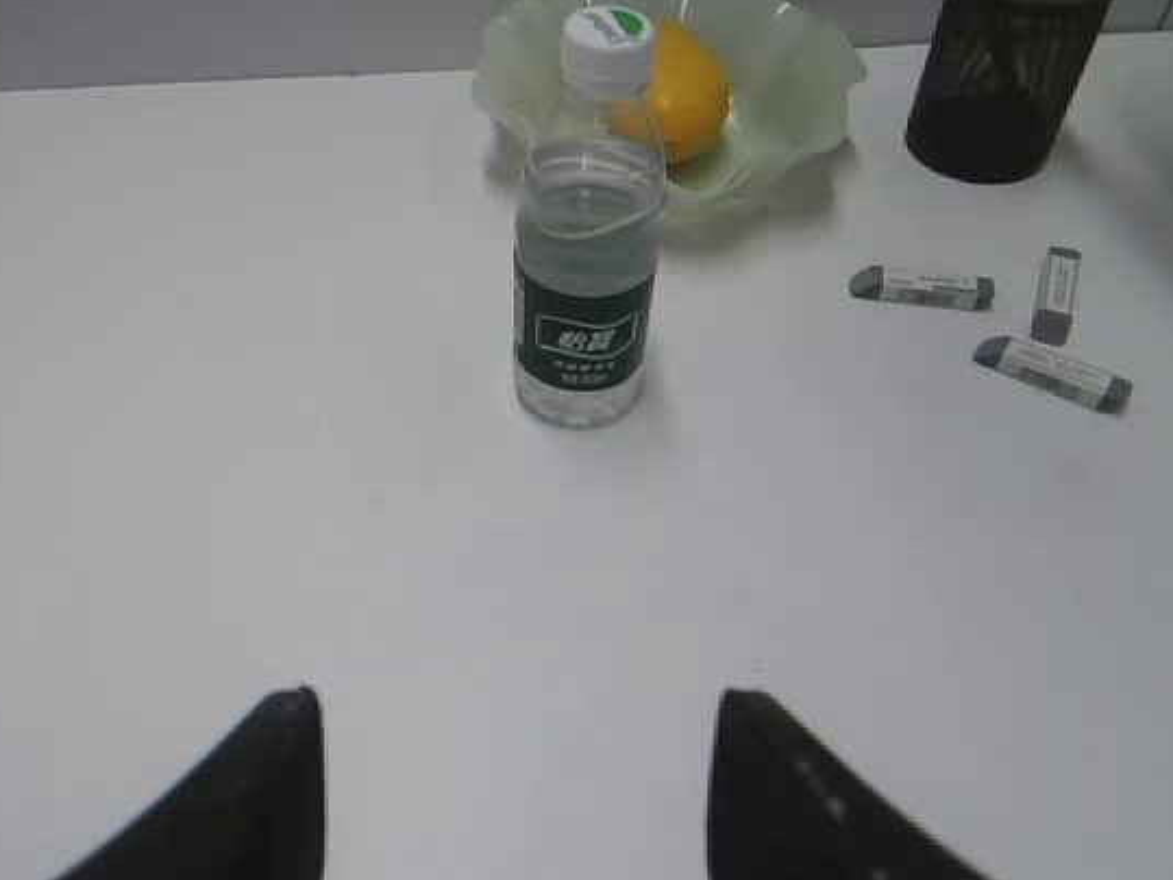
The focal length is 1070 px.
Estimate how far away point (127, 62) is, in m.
0.678
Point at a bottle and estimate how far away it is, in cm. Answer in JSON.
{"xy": [586, 277], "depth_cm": 41.6}
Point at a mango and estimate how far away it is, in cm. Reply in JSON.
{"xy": [686, 88], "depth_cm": 56.9}
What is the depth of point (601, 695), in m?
0.389
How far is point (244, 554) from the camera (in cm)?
43.6
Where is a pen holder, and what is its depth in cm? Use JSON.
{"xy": [1002, 83], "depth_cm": 56.0}
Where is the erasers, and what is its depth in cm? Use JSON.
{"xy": [921, 288], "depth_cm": 52.5}
